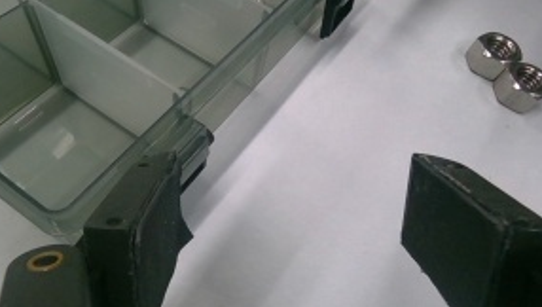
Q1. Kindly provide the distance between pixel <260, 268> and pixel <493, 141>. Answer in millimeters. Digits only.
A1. 124

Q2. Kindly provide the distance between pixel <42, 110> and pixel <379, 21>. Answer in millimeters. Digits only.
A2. 168

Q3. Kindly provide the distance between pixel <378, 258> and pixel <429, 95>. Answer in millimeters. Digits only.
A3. 89

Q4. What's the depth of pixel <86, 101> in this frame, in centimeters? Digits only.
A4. 16.0

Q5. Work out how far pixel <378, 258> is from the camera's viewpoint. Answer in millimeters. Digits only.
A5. 150

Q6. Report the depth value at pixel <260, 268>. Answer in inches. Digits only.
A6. 5.5

